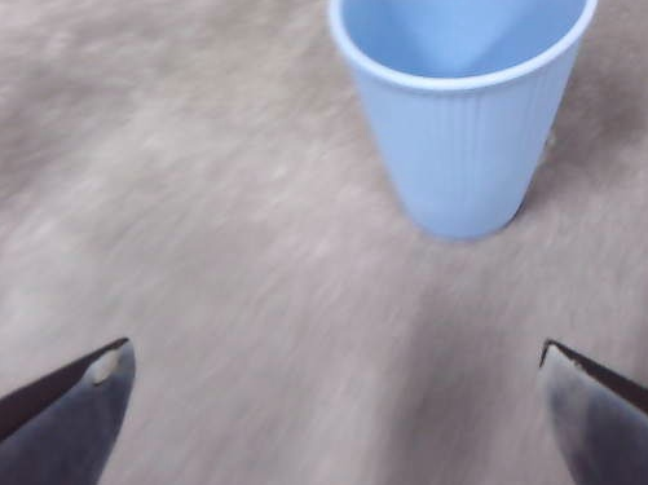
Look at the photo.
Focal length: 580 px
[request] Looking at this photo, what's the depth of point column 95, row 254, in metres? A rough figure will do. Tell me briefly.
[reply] Estimated at 0.30 m.
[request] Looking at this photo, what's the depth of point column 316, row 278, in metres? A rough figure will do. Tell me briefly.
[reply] Estimated at 0.26 m.
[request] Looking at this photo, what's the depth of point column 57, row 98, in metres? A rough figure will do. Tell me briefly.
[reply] Estimated at 0.37 m.
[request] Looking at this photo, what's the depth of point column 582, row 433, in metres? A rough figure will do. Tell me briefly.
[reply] Estimated at 0.11 m.
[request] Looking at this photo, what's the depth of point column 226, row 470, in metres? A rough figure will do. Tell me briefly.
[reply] Estimated at 0.23 m.
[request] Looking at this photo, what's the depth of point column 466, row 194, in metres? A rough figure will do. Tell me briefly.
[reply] Estimated at 0.22 m.
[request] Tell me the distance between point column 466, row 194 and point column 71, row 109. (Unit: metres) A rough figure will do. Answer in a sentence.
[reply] It's about 0.26 m.
